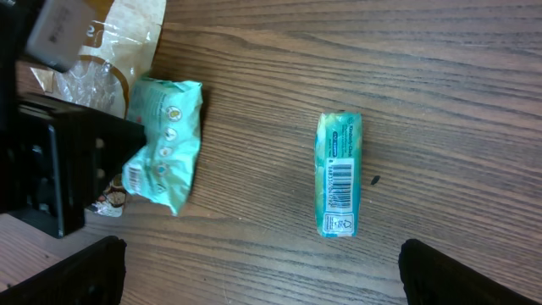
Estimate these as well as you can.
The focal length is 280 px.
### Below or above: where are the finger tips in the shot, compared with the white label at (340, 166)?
below

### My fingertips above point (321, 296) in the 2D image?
yes

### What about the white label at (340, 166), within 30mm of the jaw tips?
no

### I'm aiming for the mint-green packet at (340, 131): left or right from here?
right

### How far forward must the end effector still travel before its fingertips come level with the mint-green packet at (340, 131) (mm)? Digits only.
78

